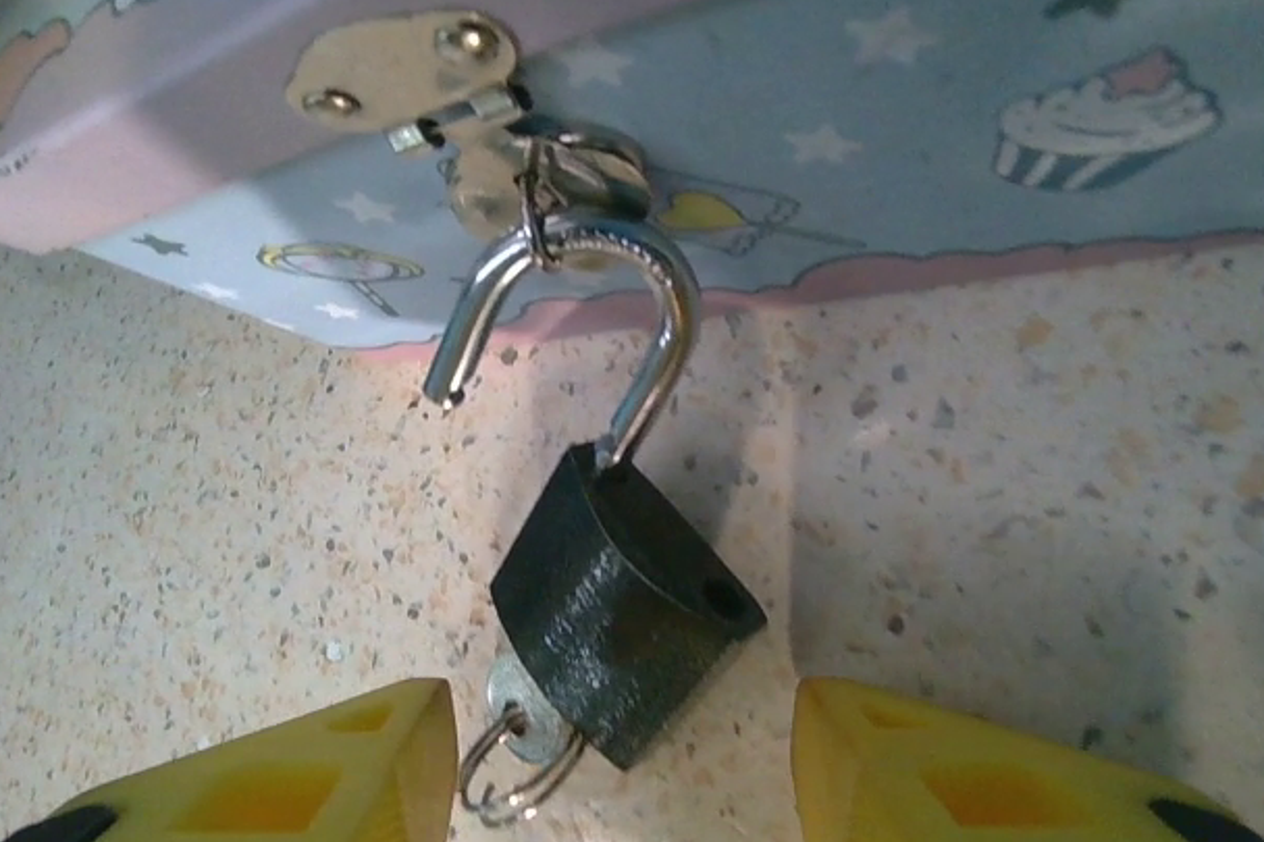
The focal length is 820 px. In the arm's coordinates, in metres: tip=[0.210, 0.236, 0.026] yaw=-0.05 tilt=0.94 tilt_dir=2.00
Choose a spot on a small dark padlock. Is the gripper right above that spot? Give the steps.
Small dark padlock: at (620, 608)
Going straight down, the gripper lands at: (646, 719)
Error right in the picture: about 0.001 m
Error up in the picture: about 0.013 m
Picture right, in the arm's axes = (cos(yaw), sin(yaw)) = (cos(-0.05), sin(-0.05)) = (0.999, -0.050)
Picture up, in the arm's axes = (-sin(yaw), cos(yaw)) = (0.050, 0.999)
Move = error right * picture right + error up * picture up = 0.001 * (0.999, -0.050) + 0.013 * (0.050, 0.999) = (0.002, 0.013) m
Goal = tip + move = (0.210, 0.236) + (0.002, 0.013) = (0.212, 0.249) m
Distance to move = sqrt(0.002^2 + 0.013^2) = 0.013 m
Lined up (within 0.02 m)? 0.013 < 0.02, so yes
